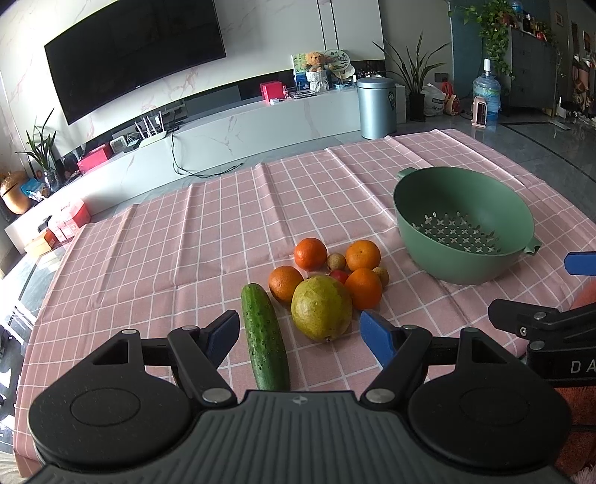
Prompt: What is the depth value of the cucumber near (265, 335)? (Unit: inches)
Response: 10.5 in

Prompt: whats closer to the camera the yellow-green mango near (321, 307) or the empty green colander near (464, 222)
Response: the yellow-green mango

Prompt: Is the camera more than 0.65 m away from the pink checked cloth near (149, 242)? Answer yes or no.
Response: no

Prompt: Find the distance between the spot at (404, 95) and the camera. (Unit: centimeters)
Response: 171.8 cm

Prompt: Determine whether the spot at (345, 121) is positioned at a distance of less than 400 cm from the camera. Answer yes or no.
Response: yes

